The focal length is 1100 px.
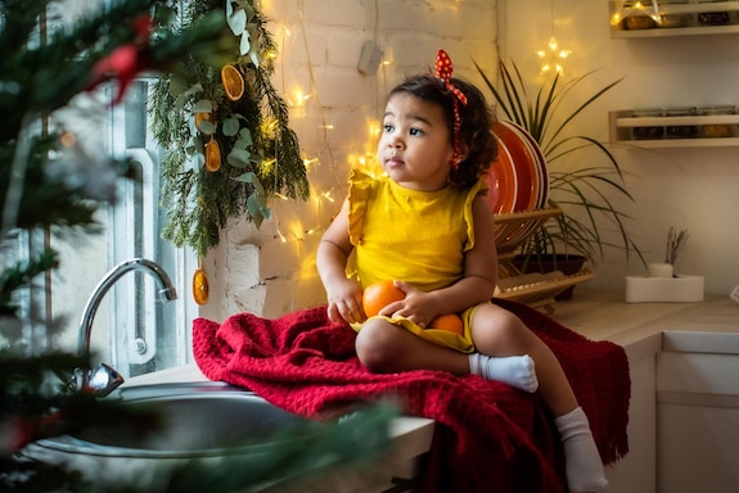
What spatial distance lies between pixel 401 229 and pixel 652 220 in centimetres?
126

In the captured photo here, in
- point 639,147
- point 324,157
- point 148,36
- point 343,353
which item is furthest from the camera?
point 639,147

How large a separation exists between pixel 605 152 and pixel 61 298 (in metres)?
1.61

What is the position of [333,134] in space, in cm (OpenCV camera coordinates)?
(-8, -24, 233)

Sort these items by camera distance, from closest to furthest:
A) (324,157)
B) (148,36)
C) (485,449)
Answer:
(148,36) < (485,449) < (324,157)

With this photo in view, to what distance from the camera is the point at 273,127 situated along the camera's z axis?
2015mm

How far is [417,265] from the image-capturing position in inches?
73.0

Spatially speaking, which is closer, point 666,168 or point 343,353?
point 343,353

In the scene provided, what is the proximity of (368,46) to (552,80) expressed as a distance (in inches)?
30.5

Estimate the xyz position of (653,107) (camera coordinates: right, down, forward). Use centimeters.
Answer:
(75, -37, 290)

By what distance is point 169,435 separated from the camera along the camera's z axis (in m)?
0.41

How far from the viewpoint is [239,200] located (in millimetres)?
2012

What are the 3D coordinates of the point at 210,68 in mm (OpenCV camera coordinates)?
(-278, -310, 1906)

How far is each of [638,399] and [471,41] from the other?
44.2 inches

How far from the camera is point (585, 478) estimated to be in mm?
1682

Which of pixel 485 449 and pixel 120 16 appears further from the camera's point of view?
pixel 485 449

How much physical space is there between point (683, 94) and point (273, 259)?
4.27ft

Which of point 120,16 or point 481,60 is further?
point 481,60

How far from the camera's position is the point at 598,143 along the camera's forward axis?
9.53ft

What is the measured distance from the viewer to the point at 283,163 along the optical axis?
203cm

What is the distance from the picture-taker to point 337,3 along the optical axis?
7.66 feet

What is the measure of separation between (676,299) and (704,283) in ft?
0.70

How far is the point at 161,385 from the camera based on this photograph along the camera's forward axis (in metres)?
1.74
